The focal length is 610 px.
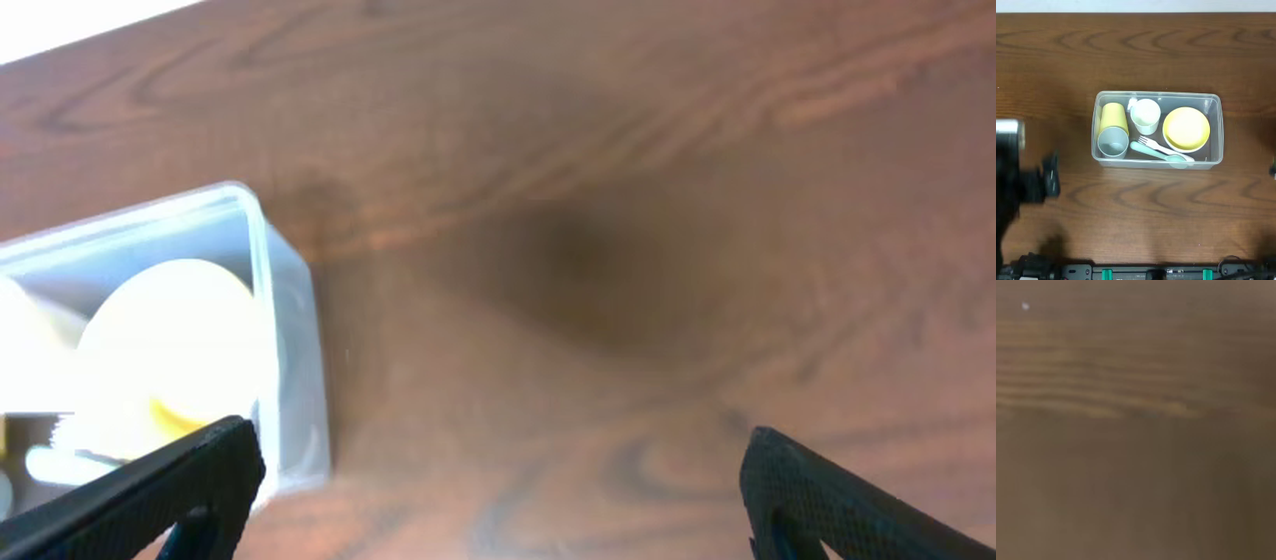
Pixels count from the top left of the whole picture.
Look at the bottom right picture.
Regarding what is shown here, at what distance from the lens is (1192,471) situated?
1.387ft

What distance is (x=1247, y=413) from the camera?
434 millimetres

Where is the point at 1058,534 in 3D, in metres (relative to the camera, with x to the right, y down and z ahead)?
(-0.048, 0.075, 0.422)

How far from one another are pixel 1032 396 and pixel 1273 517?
0.640ft

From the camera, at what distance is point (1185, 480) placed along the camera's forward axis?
1.379 feet

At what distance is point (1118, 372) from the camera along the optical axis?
46.9 cm

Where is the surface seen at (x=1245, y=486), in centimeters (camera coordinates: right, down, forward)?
(7.3, 4.5, 41.0)

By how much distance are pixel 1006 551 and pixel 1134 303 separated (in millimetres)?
206

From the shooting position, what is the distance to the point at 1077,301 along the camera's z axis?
0.51 metres

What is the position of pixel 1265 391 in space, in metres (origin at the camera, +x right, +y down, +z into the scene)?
(0.094, -0.022, 0.439)

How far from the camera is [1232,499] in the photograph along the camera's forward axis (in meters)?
0.41

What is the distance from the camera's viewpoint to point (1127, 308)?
494mm

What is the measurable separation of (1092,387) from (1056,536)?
0.11 metres

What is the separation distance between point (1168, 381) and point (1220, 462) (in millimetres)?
75

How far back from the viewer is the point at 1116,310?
0.49 metres

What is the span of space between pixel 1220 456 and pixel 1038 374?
15.0 centimetres

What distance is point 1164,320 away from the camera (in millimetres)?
483
